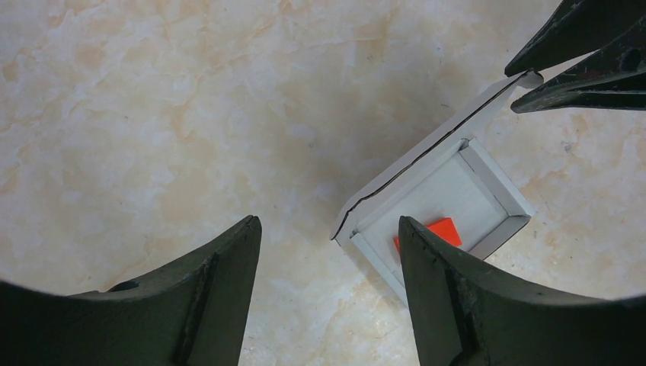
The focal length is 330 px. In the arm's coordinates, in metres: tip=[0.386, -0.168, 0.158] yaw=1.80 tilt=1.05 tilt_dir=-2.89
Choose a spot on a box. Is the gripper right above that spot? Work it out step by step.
Box: pixel (445, 181)
Spot straight below the gripper: (334, 235)
Gap right in the image ≈ 0.098 m
Gap up in the image ≈ 0.047 m
Image right, in the arm's axes = (cos(yaw), sin(yaw)) = (cos(1.80), sin(1.80)) = (-0.227, 0.974)
Image up, in the arm's axes = (-sin(yaw), cos(yaw)) = (-0.974, -0.227)
Move = gap right · image right + gap up · image up = 0.098 · (-0.227, 0.974) + 0.047 · (-0.974, -0.227) = (-0.068, 0.085) m
Target = tip + move = (0.386, -0.168) + (-0.068, 0.085) = (0.318, -0.083) m
Length of the move = √((-0.068)² + 0.085²) = 0.109 m
Lined up (within 0.02 m)? 0.109 ≥ 0.02, so no
